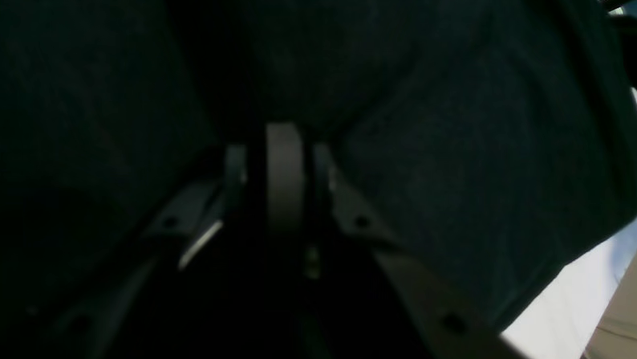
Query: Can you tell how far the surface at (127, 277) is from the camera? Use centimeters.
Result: 6.5
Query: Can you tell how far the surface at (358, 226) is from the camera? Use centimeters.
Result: 8.6
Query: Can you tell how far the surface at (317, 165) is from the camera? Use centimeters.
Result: 10.3
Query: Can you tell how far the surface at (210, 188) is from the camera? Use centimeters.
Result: 9.4
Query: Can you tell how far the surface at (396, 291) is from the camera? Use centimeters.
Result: 7.0
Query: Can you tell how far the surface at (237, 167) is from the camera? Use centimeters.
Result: 10.0
